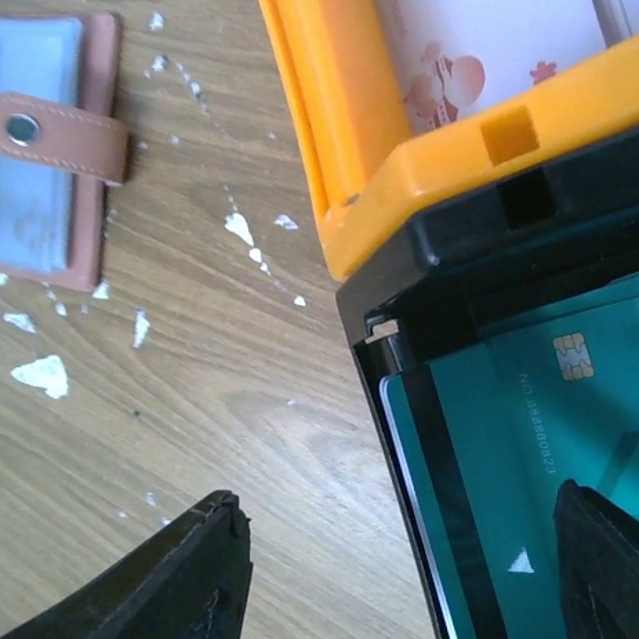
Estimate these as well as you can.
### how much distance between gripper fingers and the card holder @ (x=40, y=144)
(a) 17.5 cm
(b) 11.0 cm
(a) 17.5 cm

